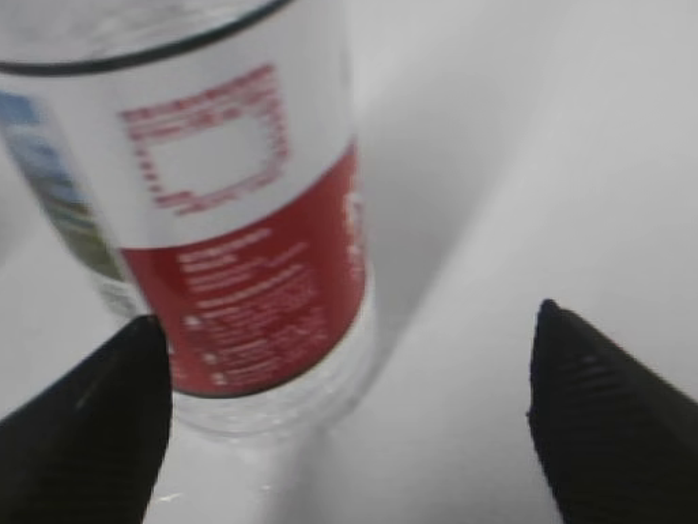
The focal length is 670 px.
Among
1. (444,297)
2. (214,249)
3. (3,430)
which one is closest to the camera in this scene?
(3,430)

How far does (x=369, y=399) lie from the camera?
0.183 metres

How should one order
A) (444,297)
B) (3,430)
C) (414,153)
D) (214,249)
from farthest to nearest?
(414,153) > (444,297) > (214,249) > (3,430)

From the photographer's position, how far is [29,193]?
0.815 ft

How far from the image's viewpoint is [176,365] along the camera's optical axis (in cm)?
13.8

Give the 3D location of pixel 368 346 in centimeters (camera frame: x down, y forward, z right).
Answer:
(2.2, 18.0, 0.5)

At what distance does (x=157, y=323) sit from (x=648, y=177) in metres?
0.176

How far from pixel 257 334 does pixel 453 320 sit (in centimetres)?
8.0

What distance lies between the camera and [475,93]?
0.261 metres

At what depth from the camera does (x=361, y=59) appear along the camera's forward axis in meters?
0.283

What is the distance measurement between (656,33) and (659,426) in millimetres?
241

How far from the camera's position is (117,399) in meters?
0.098

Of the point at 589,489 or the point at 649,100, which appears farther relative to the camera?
the point at 649,100

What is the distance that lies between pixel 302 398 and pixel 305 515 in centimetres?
3.0

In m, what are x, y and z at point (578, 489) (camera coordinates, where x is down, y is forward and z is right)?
(0.034, 0.103, 0.035)

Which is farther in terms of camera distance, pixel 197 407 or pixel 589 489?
pixel 197 407

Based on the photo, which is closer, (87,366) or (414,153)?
(87,366)

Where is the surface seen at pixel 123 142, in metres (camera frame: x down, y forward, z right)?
(-0.016, 0.091, -0.031)

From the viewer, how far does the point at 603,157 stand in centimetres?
23.2

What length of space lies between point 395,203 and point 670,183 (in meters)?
0.091

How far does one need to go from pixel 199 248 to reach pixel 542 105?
0.599 ft

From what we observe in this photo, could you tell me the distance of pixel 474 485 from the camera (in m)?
0.166

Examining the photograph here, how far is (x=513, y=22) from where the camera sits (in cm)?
28.9
